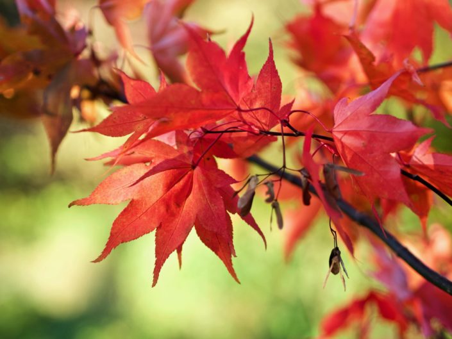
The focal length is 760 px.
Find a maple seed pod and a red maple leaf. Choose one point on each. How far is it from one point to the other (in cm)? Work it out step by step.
Maple seed pod: at (336, 266), depth ≈ 32.1 cm
Red maple leaf: at (172, 206), depth ≈ 33.8 cm
Offset across the image ≈ 7.5 cm
Depth offset = 33.8 - 32.1 = 1.7 cm
Total distance = √(offset across the image² + depth offset²) = √(7.5² + 1.7²) = 7.7 cm
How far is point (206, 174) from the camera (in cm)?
33.0
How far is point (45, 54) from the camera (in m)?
0.435
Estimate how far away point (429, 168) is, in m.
0.337
